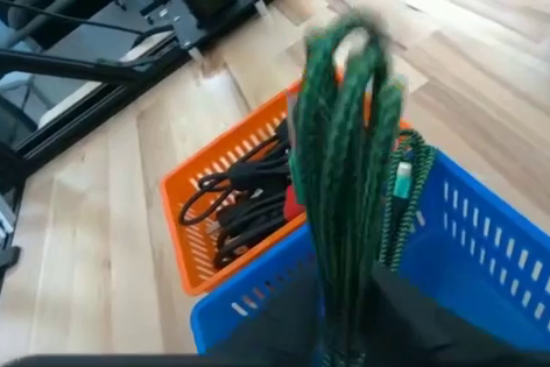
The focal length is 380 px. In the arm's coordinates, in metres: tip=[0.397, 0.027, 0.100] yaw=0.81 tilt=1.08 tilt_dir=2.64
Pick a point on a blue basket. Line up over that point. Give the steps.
Blue basket: at (493, 267)
Going straight down, the gripper lands at: (339, 275)
Error right in the picture ≈ 0.046 m
Error up in the picture ≈ 0.038 m
Picture right, in the arm's axes = (cos(yaw), sin(yaw)) = (cos(0.81), sin(0.81)) = (0.689, 0.724)
Picture up, in the arm's axes = (-sin(yaw), cos(yaw)) = (-0.724, 0.689)
Move = error right * picture right + error up * picture up = 0.046 * (0.689, 0.724) + 0.038 * (-0.724, 0.689) = (0.004, 0.059) m
Goal = tip + move = (0.397, 0.027) + (0.004, 0.059) = (0.401, 0.086) m
Length of the move = sqrt(0.004^2 + 0.059^2) = 0.059 m
Already lined up (within 0.02 m)? 0.059 >= 0.02, so no
